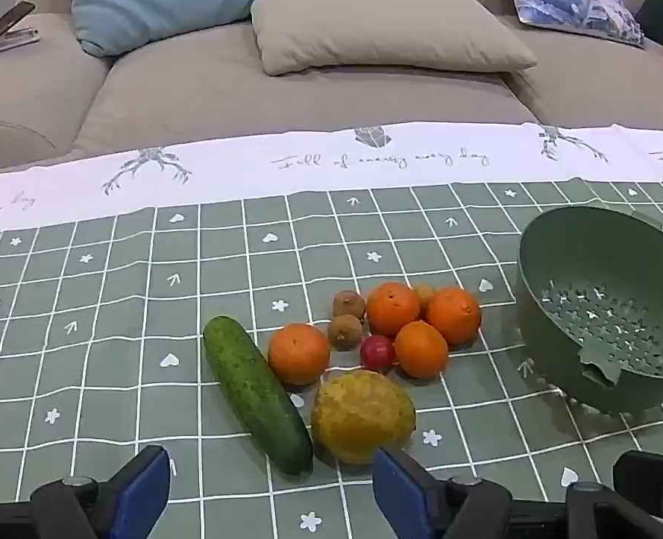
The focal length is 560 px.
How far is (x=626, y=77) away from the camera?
3.078 ft

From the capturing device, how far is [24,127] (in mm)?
708

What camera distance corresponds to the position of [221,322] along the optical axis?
1.372ft

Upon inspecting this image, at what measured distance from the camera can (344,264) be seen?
0.51 meters

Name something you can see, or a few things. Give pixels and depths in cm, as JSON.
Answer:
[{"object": "beige sofa", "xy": [341, 87], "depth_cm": 80.6}]

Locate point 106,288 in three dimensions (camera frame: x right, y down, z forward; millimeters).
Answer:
(-207, 15, 485)

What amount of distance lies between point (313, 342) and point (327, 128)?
0.41 m

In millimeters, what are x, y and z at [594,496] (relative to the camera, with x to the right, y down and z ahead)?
(48, 39, 85)

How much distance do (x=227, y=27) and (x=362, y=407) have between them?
3.079 feet

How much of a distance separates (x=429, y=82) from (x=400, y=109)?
11.2 centimetres

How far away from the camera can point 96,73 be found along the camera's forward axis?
0.94 metres

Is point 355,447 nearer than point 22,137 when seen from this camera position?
Yes

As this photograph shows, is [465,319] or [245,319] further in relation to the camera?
[245,319]

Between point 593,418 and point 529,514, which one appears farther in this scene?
point 593,418

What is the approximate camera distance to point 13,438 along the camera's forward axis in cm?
36.0

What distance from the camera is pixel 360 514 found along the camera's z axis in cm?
33.2

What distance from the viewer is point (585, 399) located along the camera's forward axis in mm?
378

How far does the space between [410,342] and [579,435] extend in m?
0.15
